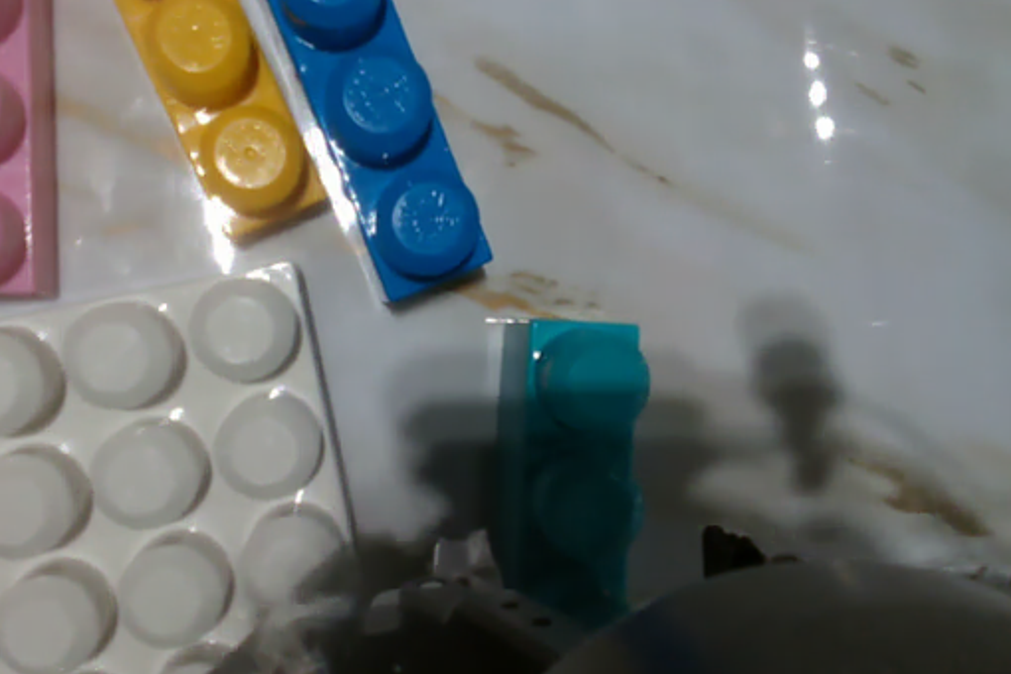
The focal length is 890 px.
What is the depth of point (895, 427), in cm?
29.8
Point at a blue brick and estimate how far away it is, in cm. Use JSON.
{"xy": [363, 78], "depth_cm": 21.9}
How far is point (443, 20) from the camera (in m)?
0.277
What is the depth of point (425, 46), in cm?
27.6
